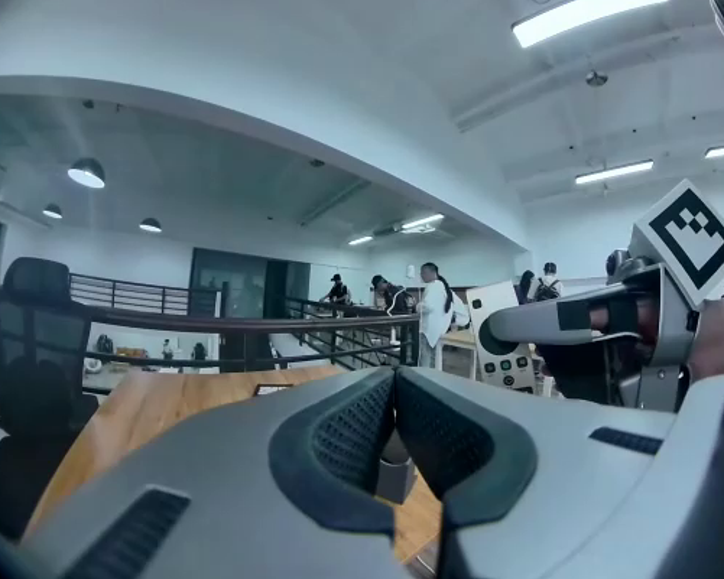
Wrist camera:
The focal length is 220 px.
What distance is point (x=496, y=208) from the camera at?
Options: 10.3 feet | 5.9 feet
10.3 feet

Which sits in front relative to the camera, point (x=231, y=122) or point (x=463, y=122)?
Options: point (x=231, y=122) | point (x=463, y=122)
point (x=231, y=122)

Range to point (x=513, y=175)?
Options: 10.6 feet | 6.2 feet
10.6 feet

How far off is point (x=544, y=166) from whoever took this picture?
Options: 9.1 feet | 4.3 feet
9.1 feet

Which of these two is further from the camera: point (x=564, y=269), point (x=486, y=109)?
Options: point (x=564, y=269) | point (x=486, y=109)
point (x=564, y=269)

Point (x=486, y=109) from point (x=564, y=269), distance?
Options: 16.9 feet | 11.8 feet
11.8 feet

